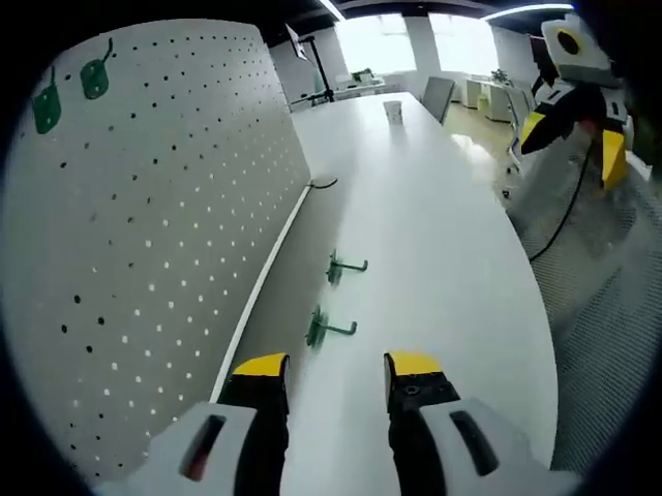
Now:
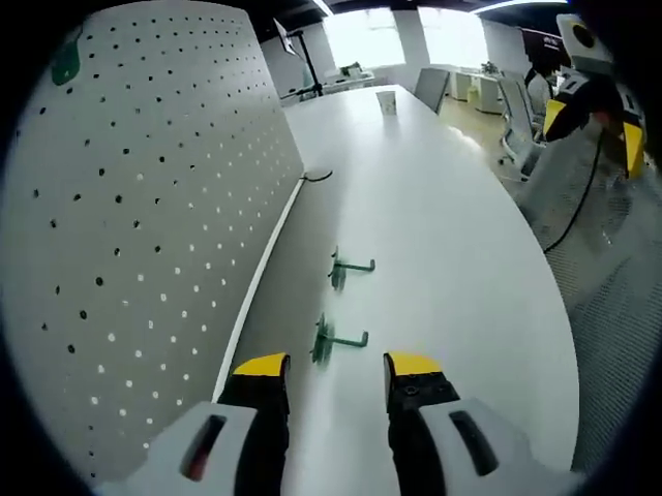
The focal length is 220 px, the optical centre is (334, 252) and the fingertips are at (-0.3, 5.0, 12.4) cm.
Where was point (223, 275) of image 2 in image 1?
[226, 286]
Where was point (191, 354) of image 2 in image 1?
[194, 356]
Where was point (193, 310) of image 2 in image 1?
[198, 316]
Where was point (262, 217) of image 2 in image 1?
[269, 222]
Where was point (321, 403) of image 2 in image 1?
[312, 383]
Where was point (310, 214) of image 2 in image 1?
[315, 219]
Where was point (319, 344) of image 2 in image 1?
[313, 330]
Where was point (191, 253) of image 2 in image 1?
[197, 266]
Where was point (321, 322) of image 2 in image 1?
[316, 311]
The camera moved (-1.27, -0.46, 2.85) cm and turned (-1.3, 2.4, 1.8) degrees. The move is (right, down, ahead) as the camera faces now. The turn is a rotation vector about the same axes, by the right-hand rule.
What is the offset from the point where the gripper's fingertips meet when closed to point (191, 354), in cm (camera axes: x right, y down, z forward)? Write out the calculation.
Same point in image 1: (194, 356)
Lens distortion: too large to triangulate
Depth ~ 14.4 cm
Right of the camera ~ -12.3 cm
Down from the camera ~ 8.8 cm
From the fingertips = (right, down, depth) - fingertips = (-12.3, 8.8, 14.4) - (-0.3, 5.0, 12.4) = (-12.0, 3.8, 2.0) cm
Between the fingers? no
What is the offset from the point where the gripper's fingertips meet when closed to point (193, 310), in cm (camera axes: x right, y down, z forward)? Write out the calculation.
Same point in image 1: (198, 316)
Lens distortion: too large to triangulate
Depth ~ 15.6 cm
Right of the camera ~ -12.1 cm
Down from the camera ~ 5.0 cm
From the fingertips = (right, down, depth) - fingertips = (-12.1, 5.0, 15.6) - (-0.3, 5.0, 12.4) = (-11.8, 0.0, 3.2) cm
Between the fingers? no
